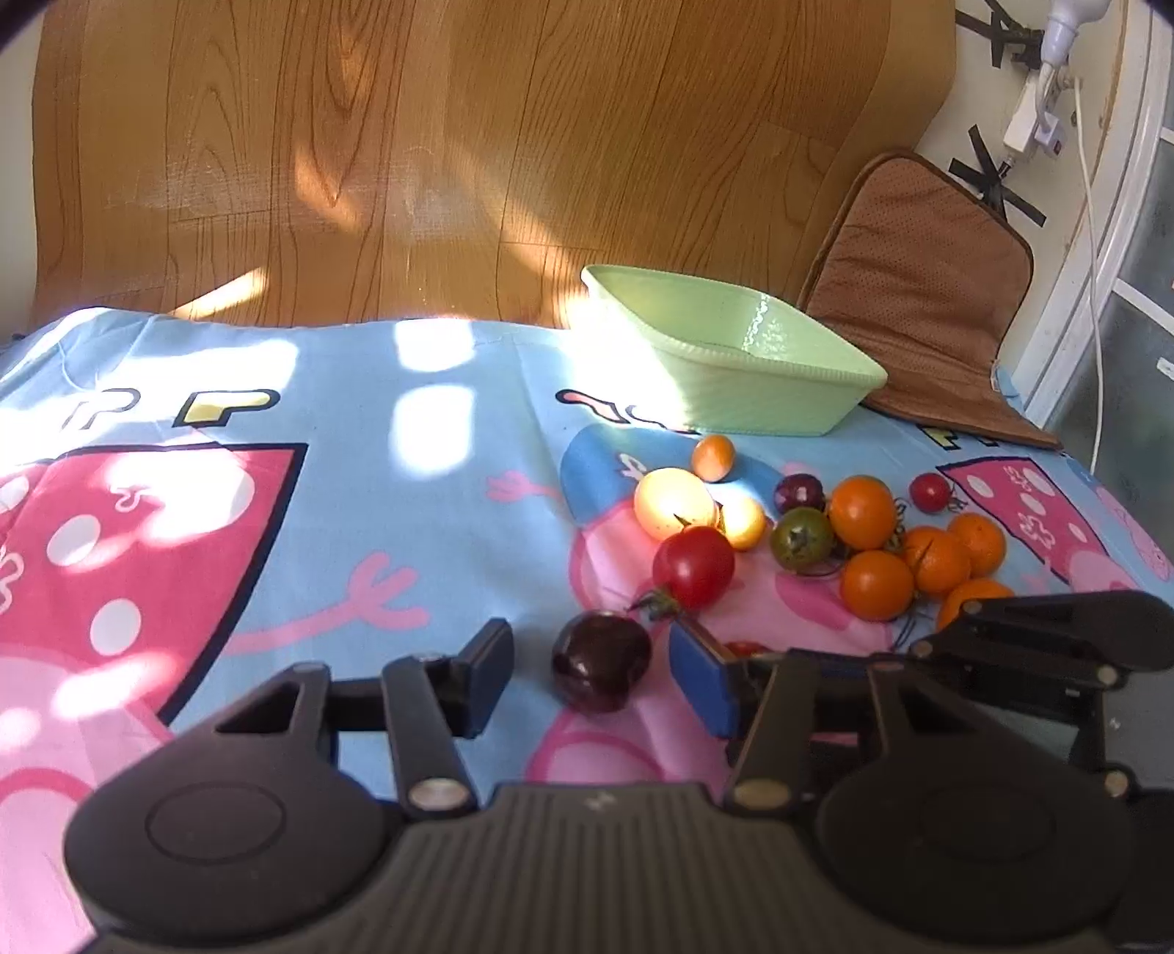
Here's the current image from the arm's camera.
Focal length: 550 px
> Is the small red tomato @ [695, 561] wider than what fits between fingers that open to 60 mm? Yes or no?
no
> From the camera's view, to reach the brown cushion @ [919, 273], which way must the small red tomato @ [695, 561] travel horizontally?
right
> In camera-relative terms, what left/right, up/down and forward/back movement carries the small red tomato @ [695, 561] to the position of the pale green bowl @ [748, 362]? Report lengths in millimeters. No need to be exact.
right: 42, up: 90, forward: 78
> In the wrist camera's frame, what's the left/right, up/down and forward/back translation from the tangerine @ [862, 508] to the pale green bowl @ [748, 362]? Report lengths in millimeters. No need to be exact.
left: 33, up: 72, forward: 54
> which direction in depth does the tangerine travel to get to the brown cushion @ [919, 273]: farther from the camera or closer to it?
farther
